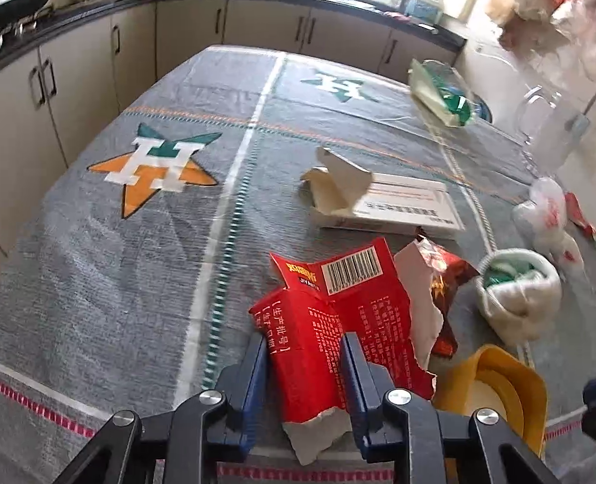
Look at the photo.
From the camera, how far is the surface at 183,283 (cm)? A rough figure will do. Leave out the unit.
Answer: 14
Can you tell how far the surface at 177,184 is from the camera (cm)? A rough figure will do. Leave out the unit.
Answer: 18
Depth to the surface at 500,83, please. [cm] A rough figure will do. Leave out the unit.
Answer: 76
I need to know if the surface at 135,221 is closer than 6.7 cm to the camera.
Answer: no
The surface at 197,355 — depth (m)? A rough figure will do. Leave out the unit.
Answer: 0.12
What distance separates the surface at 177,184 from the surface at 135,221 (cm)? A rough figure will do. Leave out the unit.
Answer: 4
